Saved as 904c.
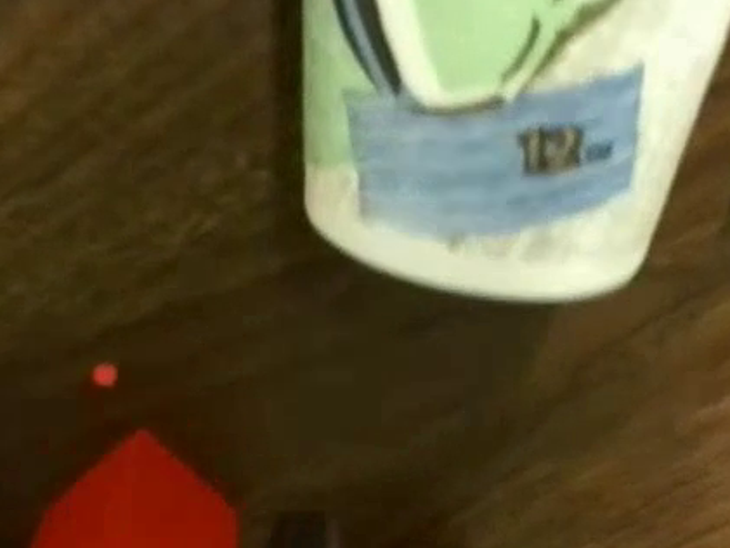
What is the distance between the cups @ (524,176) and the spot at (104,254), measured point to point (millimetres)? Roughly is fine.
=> About 103mm.
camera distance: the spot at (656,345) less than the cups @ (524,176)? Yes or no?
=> No.
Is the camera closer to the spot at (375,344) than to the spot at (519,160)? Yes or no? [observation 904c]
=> No.
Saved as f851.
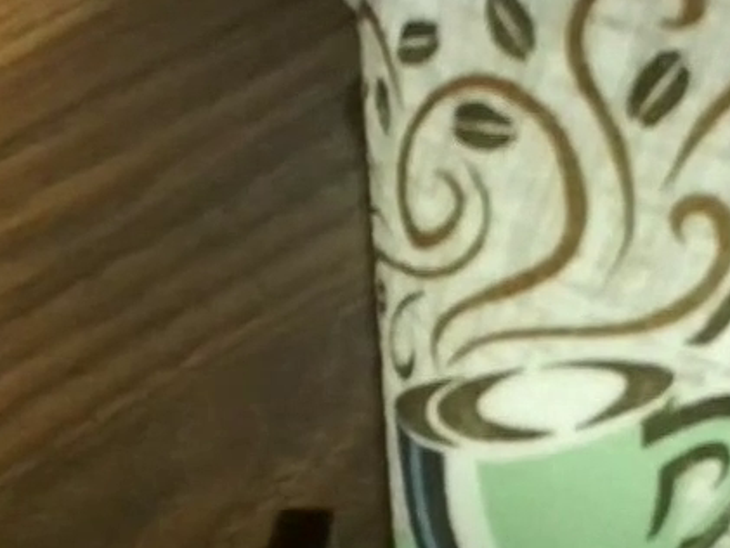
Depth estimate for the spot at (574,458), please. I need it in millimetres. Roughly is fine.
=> About 142mm.
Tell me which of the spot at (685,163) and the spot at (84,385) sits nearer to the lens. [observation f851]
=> The spot at (685,163).
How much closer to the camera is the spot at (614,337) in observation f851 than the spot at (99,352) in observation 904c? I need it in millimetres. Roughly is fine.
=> 113mm.
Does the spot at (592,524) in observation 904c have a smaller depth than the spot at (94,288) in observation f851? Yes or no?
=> No.
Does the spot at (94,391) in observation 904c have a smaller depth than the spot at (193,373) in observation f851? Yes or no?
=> No.
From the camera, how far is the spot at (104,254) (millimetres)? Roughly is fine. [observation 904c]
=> About 250mm.
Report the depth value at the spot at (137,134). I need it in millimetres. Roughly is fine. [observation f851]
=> About 227mm.
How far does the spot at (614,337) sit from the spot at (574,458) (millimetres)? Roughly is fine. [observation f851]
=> About 15mm.
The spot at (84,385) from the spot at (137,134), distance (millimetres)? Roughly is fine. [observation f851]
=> About 45mm.
